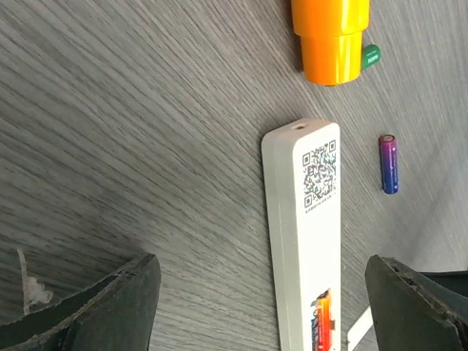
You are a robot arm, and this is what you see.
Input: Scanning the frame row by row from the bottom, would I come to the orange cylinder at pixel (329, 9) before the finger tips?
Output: No.
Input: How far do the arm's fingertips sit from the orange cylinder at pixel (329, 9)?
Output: 10.1 centimetres.
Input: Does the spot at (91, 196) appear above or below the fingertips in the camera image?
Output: Above.
